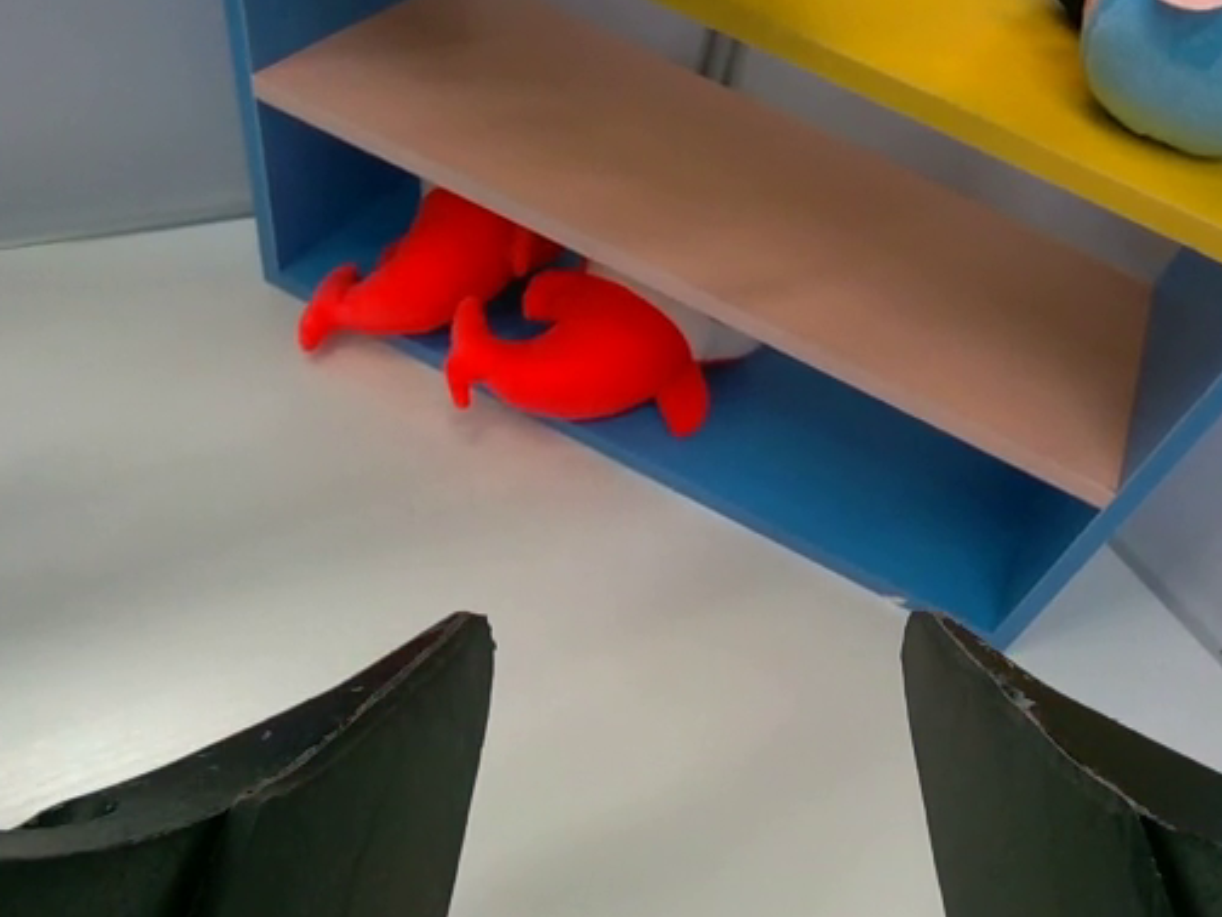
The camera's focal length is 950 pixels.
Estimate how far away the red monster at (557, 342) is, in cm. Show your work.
True span ≈ 14.1 cm
Endpoints: (453, 329), (696, 361)
Apparent span = √((696 - 453)² + (361 - 329)²) = 245 px
Depth = focal length · true span / apparent span = 950 · 14.1 / 245 = 54.7 cm
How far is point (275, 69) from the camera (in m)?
0.498
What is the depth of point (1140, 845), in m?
0.069
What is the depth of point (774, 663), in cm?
51.0
